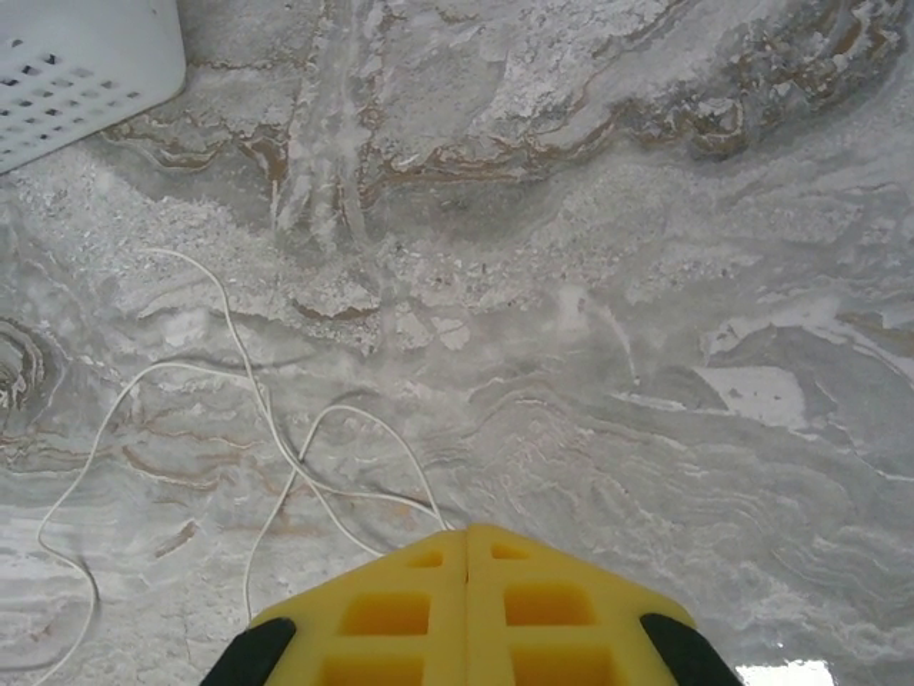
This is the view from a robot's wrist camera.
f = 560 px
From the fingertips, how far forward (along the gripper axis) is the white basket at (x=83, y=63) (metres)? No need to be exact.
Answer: 0.17
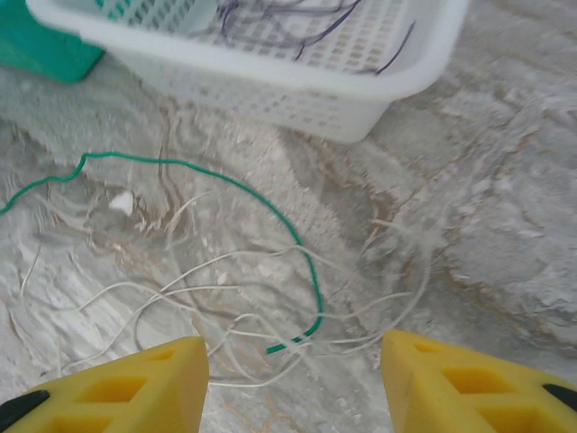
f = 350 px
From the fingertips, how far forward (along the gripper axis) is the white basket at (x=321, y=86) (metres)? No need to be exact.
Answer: 0.11
